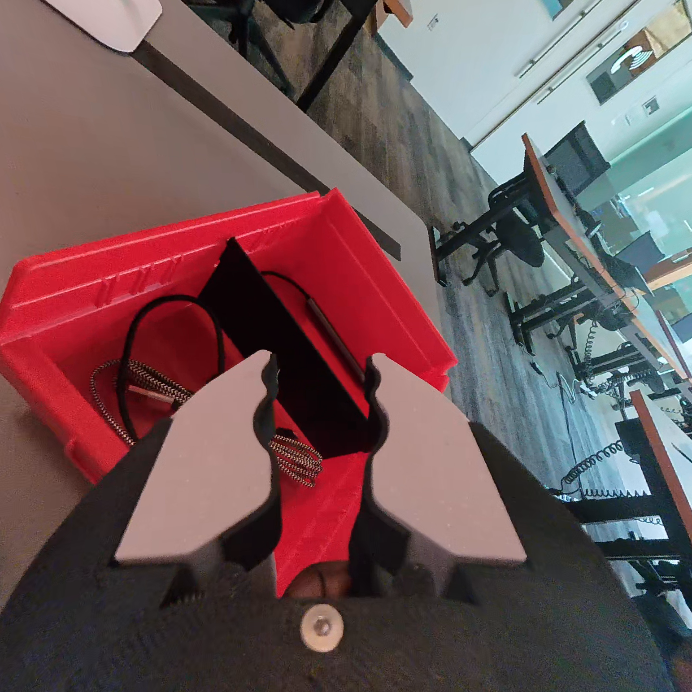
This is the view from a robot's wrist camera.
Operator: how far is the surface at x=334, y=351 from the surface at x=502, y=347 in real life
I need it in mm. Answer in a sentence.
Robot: As the crow flies, the surface at x=502, y=347 to the surface at x=334, y=351 is 2707 millimeters.
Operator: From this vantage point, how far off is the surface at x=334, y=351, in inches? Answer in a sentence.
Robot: In this image, the depth of the surface at x=334, y=351 is roughly 16.2 inches.
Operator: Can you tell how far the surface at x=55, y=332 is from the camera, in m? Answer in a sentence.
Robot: The surface at x=55, y=332 lies at roughly 0.193 meters from the camera.
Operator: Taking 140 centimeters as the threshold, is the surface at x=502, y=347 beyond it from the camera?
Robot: yes
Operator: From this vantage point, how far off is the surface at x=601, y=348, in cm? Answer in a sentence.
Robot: From where the picture was taken, the surface at x=601, y=348 is about 413.2 centimeters away.
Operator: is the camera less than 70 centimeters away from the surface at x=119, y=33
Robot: yes
